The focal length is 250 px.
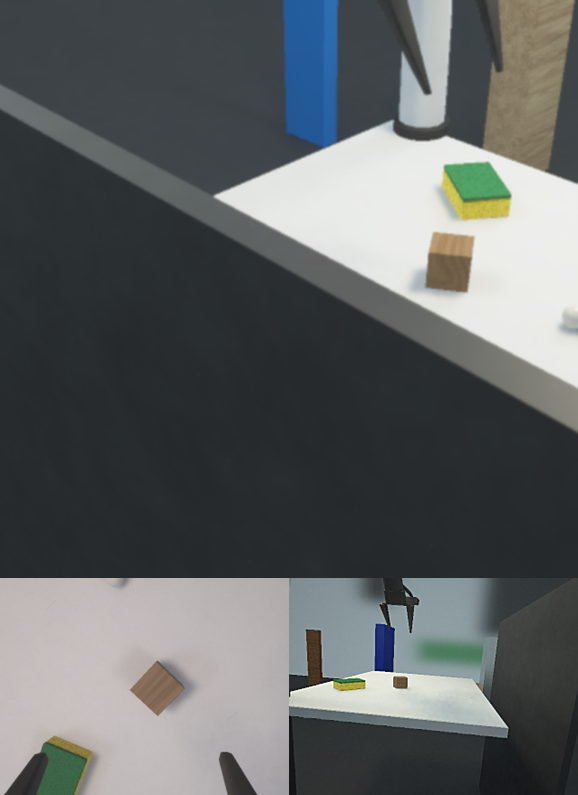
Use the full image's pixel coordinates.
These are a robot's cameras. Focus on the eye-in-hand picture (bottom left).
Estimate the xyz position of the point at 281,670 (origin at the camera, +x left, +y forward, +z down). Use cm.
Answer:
(-19.3, 34.8, -2.2)

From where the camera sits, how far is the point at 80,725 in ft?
1.264

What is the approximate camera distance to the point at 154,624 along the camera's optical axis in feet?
1.169

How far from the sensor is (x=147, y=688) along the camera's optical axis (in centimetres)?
31.8

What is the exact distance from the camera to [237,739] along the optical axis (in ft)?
1.200

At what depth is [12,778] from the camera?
1.338ft

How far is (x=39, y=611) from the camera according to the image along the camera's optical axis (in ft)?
1.210

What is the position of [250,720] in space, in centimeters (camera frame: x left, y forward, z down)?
(-15.6, 36.1, 5.0)

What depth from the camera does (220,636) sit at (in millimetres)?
350

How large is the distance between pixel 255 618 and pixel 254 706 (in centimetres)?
12.2

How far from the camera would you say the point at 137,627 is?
359 mm

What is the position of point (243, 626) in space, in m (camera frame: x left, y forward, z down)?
(-0.137, 0.346, -0.082)

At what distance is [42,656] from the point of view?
0.377 metres
